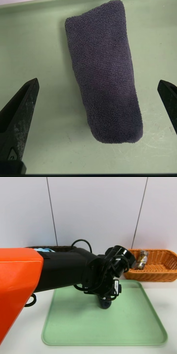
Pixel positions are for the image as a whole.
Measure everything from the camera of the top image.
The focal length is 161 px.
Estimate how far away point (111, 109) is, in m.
0.13
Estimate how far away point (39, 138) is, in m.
0.17
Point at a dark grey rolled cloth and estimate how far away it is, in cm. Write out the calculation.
Location: (104, 72)
Endpoints: (93, 8), (114, 143)
Size in the image = √((114 − 93)² + (143 − 8)²) = 137 px
Physical size ≈ 11.5 cm
Depth = focal length × physical size / size in the image = 161 × 11.5 / 137 = 13.5 cm
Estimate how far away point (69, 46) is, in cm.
15.0
